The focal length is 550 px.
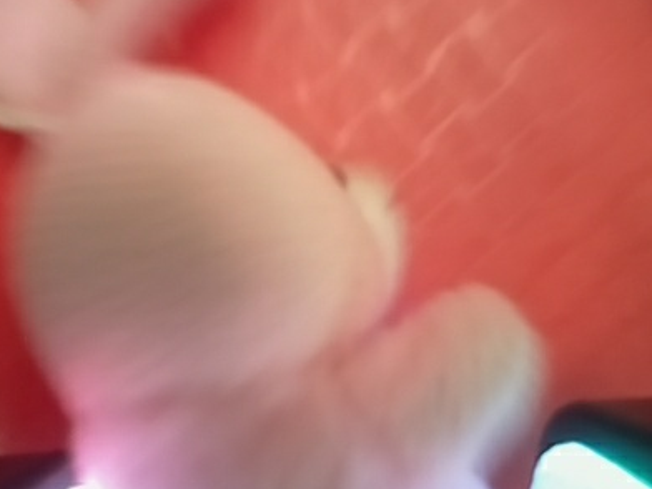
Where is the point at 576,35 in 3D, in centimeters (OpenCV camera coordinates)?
(3.5, -2.9, 7.6)

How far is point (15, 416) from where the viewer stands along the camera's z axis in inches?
2.82

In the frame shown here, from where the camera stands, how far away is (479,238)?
7.7cm

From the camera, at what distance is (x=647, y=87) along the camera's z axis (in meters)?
0.08

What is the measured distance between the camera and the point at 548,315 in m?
0.08

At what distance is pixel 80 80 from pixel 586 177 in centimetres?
7.0

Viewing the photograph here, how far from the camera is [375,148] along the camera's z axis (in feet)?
0.24

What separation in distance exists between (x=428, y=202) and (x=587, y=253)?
0.03m

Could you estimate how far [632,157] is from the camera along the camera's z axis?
0.08 m

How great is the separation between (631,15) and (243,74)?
56 millimetres

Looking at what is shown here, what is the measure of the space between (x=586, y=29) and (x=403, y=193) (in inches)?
1.39

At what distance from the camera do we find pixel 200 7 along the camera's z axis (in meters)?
0.07

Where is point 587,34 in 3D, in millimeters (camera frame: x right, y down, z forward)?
(37, -30, 76)

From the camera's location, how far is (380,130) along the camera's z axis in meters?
0.07

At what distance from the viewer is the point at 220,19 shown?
7.1 centimetres

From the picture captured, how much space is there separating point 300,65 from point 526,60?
3.1 cm

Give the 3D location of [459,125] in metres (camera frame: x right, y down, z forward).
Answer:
(0.018, -0.016, 0.075)
